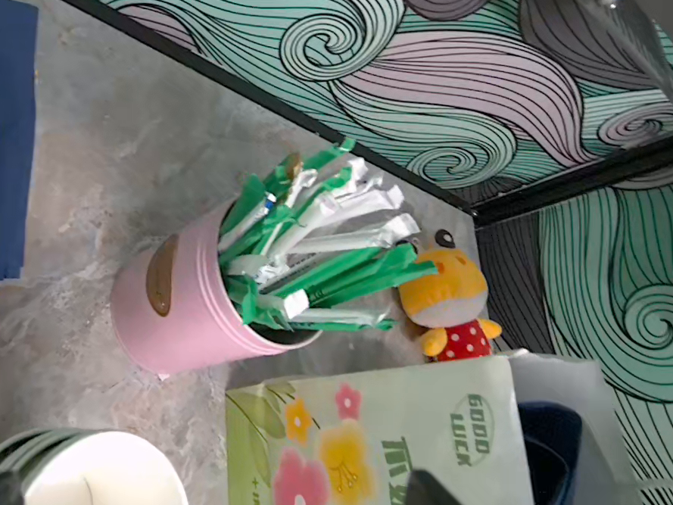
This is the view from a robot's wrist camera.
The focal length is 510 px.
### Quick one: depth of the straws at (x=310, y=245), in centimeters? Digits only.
36.3

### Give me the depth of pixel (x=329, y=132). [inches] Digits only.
29.2

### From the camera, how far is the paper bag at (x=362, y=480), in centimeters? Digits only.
35.2

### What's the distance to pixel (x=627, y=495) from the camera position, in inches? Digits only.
14.4

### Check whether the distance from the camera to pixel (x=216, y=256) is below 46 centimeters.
Yes.

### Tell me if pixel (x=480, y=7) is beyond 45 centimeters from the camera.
Yes.

